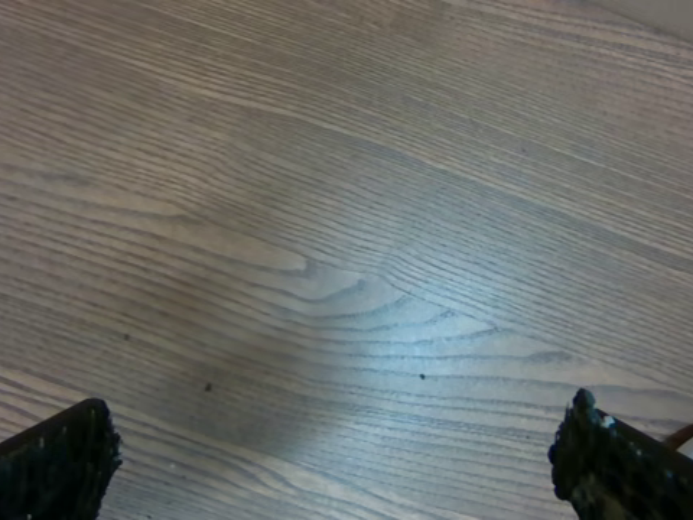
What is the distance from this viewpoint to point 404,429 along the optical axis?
0.971 ft

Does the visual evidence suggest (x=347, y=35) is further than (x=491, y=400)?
Yes

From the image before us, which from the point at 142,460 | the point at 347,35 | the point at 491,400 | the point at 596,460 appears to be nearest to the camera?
the point at 596,460

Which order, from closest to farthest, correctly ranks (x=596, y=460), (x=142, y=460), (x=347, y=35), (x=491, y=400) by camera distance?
(x=596, y=460), (x=142, y=460), (x=491, y=400), (x=347, y=35)

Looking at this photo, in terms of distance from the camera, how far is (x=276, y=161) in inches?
12.31

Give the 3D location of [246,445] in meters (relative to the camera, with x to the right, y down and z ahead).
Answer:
(-0.061, 0.113, 0.285)

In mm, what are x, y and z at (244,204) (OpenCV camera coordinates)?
(-67, -36, 307)

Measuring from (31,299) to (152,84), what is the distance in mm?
158

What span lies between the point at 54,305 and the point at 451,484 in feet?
0.890

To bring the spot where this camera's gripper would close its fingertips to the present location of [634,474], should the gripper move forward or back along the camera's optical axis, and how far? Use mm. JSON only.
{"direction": "back", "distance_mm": 20}

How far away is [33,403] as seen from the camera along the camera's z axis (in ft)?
0.910

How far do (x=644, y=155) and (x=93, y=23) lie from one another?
0.399m

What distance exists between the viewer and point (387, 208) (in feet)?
1.034

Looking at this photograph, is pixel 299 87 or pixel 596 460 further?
pixel 299 87

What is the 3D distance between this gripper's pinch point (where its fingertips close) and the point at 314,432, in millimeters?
209

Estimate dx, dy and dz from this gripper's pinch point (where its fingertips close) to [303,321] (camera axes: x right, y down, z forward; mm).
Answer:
(-26, 5, 204)

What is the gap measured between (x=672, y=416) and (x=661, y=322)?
2.49 inches

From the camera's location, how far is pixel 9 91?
11.90 inches

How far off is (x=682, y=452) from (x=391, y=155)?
0.905 ft

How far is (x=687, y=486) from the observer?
6.4cm

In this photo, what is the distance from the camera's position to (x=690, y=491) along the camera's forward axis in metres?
0.064

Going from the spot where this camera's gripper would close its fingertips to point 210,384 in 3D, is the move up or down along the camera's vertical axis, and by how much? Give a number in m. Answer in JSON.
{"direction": "down", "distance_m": 0.043}

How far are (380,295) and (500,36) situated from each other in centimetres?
21.0

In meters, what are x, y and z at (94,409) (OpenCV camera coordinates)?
(-0.048, 0.029, 0.089)

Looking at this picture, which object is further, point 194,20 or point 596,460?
point 194,20

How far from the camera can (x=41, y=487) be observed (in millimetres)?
74

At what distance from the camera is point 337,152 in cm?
31.8
